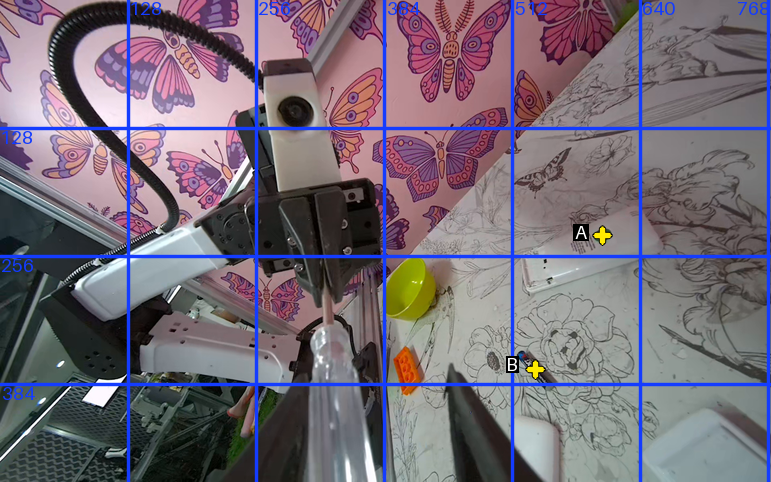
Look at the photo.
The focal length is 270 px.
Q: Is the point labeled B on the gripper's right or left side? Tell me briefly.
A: Looks like right.
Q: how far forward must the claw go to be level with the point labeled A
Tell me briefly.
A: Approx. 19.3 cm.
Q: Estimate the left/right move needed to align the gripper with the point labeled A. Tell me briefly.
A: About 24.0 cm right, I think.
